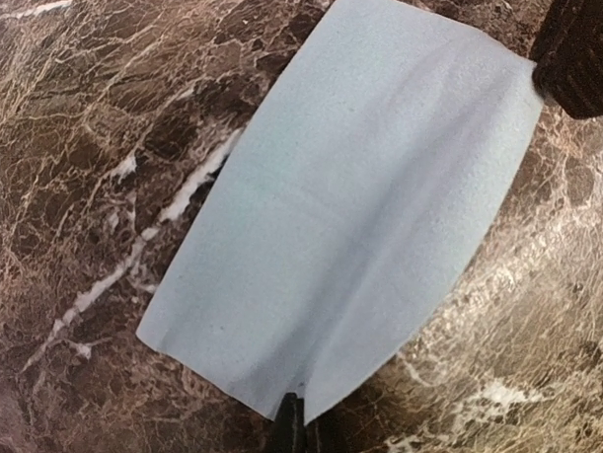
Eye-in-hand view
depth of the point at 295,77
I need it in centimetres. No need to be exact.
10 centimetres

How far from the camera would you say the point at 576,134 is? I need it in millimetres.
92 millimetres

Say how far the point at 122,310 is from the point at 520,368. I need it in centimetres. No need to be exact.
14 centimetres

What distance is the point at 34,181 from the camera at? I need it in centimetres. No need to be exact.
11 centimetres

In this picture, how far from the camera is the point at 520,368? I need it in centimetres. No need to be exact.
9 centimetres

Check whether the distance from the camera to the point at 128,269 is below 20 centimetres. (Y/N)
Y

